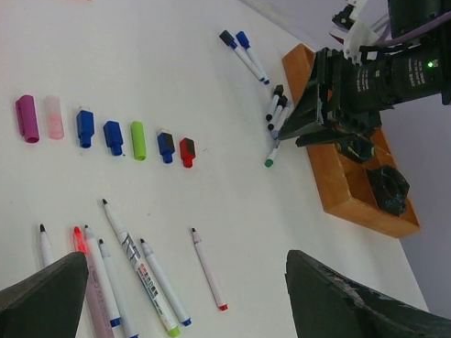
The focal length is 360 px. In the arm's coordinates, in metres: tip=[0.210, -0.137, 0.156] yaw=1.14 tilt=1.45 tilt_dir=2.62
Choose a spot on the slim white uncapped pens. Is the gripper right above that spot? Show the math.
Slim white uncapped pens: pixel (154, 287)
Where the gripper would land: (55, 327)
Gap right in the picture ≈ 0.074 m
Gap up in the picture ≈ 0.043 m
Picture right, in the arm's axes = (cos(yaw), sin(yaw)) = (cos(1.14), sin(1.14)) = (0.418, 0.909)
Picture up, in the arm's axes = (-sin(yaw), cos(yaw)) = (-0.909, 0.418)
Move = gap right × picture right + gap up × picture up = 0.074 × (0.418, 0.909) + 0.043 × (-0.909, 0.418) = (-0.008, 0.085) m
New position = tip + move = (0.210, -0.137) + (-0.008, 0.085) = (0.202, -0.052) m
Distance to move = √((-0.008)² + 0.085²) = 0.085 m
Lined up (within 0.02 m)? 0.085 ≥ 0.02, so no
